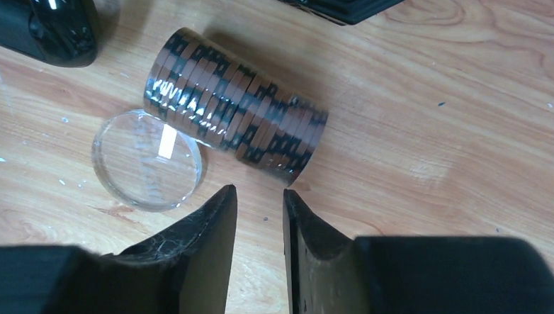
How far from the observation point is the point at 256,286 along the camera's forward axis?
0.653 ft

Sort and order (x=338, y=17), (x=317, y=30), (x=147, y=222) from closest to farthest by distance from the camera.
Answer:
(x=338, y=17) → (x=317, y=30) → (x=147, y=222)

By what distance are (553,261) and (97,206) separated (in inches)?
10.67

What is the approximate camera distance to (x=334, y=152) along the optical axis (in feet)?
0.520

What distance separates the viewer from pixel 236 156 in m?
0.128

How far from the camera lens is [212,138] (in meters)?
0.123

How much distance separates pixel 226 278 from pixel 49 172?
13.0 cm

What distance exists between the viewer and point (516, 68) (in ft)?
0.452

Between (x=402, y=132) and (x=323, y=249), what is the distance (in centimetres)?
10.1

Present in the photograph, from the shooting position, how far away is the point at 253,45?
0.457ft

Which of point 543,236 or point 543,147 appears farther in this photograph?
point 543,236

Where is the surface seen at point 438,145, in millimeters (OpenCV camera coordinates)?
(81, -6, 154)

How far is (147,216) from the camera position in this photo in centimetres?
18.1

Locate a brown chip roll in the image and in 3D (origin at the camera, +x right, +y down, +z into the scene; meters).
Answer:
(236, 105), at (-0.016, -0.020, 0.116)

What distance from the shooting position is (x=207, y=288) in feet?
0.284

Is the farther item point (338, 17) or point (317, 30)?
point (317, 30)

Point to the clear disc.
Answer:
[147,160]

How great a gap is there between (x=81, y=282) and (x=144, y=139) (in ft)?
0.447

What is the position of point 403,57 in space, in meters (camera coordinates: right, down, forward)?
(0.057, -0.045, 0.138)
